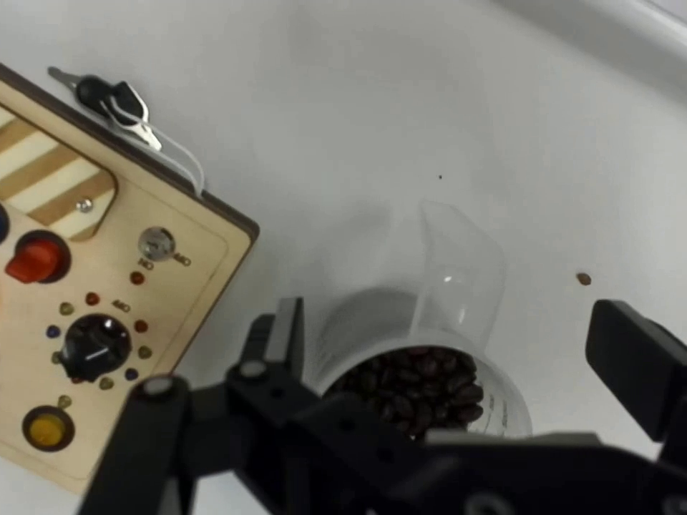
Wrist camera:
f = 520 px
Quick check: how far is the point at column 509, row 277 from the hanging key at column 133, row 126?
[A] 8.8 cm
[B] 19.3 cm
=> B
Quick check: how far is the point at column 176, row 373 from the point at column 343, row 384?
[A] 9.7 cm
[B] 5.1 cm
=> A
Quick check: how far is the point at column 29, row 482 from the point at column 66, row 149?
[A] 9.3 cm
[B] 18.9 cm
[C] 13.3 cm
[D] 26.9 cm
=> B
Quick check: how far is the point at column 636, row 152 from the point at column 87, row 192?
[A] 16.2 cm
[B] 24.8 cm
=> B
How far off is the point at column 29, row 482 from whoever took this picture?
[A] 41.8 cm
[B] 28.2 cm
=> B
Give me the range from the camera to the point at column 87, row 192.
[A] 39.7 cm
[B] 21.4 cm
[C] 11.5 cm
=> B
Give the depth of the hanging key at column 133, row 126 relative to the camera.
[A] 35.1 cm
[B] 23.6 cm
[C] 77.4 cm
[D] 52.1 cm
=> B
